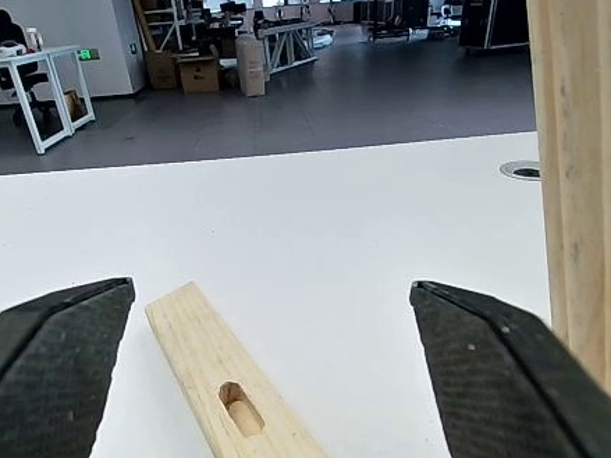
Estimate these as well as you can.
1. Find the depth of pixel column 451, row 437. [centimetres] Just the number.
8.1
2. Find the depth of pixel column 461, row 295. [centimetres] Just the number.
8.2
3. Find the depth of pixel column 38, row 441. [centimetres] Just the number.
5.9
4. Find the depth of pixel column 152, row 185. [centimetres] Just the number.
48.7
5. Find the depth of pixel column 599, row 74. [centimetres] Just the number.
10.6
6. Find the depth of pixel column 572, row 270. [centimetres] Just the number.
13.1
